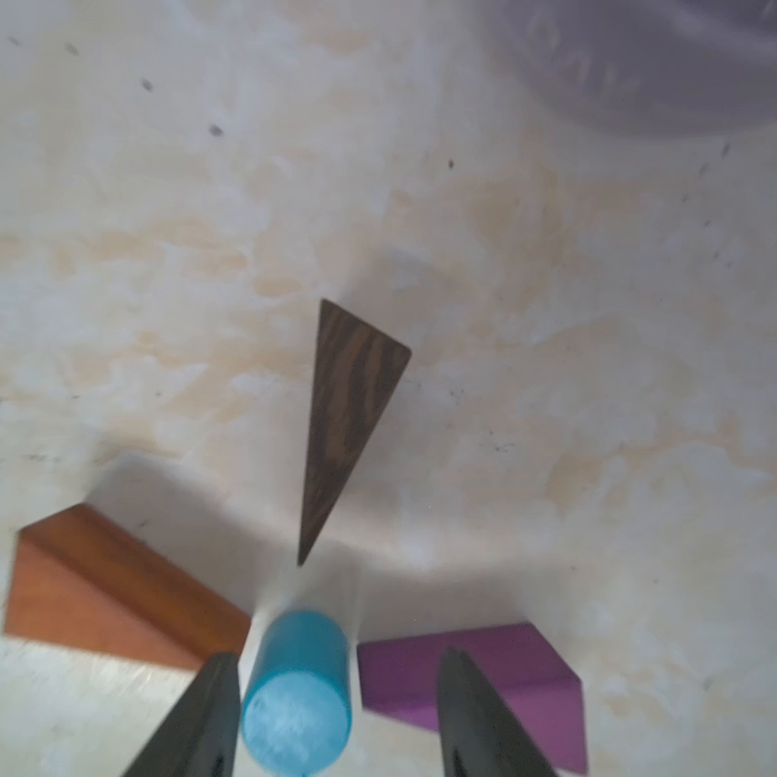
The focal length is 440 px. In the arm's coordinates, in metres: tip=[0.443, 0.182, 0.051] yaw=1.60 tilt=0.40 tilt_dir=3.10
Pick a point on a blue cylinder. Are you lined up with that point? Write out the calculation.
Blue cylinder: pixel (297, 692)
Going straight down, the gripper lands at: (340, 576)
Offset right in the image ~ -0.010 m
Offset up in the image ~ -0.015 m
Image right, in the arm's axes = (cos(yaw), sin(yaw)) = (cos(1.60), sin(1.60)) = (-0.029, 1.000)
Image up, in the arm's axes = (-sin(yaw), cos(yaw)) = (-1.000, -0.029)
Move = offset right * image right + offset up * image up = -0.010 * (-0.029, 1.000) + (-0.015) * (-1.000, -0.029) = (0.015, -0.010) m
Goal = tip + move = (0.443, 0.182) + (0.015, -0.010) = (0.458, 0.172) m
Distance to move = sqrt(0.015**2 + (-0.010)**2) = 0.018 m
Lined up (within 0.02 m)? 0.018 < 0.02, so yes
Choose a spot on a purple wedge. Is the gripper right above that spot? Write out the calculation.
Purple wedge: pixel (501, 672)
Going straight down, the gripper lands at: (340, 576)
Offset right in the image ~ 0.046 m
Offset up in the image ~ -0.019 m
Image right, in the arm's axes = (cos(yaw), sin(yaw)) = (cos(1.60), sin(1.60)) = (-0.029, 1.000)
Image up, in the arm's axes = (-sin(yaw), cos(yaw)) = (-1.000, -0.029)
Move = offset right * image right + offset up * image up = 0.046 * (-0.029, 1.000) + (-0.019) * (-1.000, -0.029) = (0.018, 0.047) m
Goal = tip + move = (0.443, 0.182) + (0.018, 0.047) = (0.461, 0.229) m
Distance to move = sqrt(0.018**2 + 0.047**2) = 0.050 m
Lined up (within 0.02 m)? 0.050 >= 0.02, so no
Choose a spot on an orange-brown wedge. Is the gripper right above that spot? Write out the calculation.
Orange-brown wedge: pixel (112, 599)
Going straight down, the gripper lands at: (340, 576)
Offset right in the image ~ -0.059 m
Offset up in the image ~ 0.005 m, after correcting for the viewing angle (in raw pixels, the point is below the landing spot)
Image right, in the arm's axes = (cos(yaw), sin(yaw)) = (cos(1.60), sin(1.60)) = (-0.029, 1.000)
Image up, in the arm's axes = (-sin(yaw), cos(yaw)) = (-1.000, -0.029)
Move = offset right * image right + offset up * image up = -0.059 * (-0.029, 1.000) + 0.005 * (-1.000, -0.029) = (-0.003, -0.059) m
Goal = tip + move = (0.443, 0.182) + (-0.003, -0.059) = (0.440, 0.123) m
Distance to move = sqrt((-0.003)**2 + (-0.059)**2) = 0.059 m
Lined up (within 0.02 m)? 0.059 >= 0.02, so no
